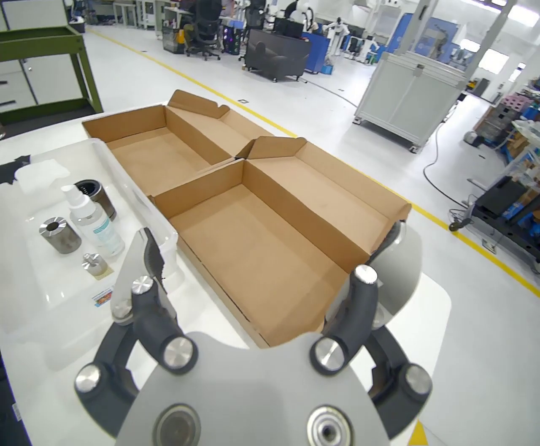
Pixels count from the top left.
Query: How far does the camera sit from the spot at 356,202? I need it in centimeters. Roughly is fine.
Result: about 49 cm
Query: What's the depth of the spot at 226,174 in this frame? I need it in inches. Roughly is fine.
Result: about 17 in
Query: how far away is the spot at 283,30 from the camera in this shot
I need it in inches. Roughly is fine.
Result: about 114 in
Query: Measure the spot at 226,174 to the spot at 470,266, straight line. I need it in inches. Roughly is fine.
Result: about 69 in
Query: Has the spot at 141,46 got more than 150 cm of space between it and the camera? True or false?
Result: true
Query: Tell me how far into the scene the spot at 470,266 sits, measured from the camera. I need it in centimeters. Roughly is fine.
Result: about 127 cm
